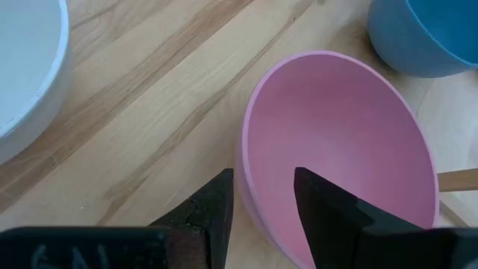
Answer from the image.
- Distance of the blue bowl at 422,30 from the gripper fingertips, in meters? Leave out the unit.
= 0.23
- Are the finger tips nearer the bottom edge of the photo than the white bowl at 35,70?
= yes
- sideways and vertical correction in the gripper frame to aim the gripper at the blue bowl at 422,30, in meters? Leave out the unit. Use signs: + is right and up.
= (0.16, 0.07)
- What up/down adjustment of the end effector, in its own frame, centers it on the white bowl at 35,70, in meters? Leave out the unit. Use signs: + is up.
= 0.04
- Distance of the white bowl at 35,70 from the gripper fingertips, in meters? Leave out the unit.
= 0.15
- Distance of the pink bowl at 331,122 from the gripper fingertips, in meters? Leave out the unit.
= 0.13
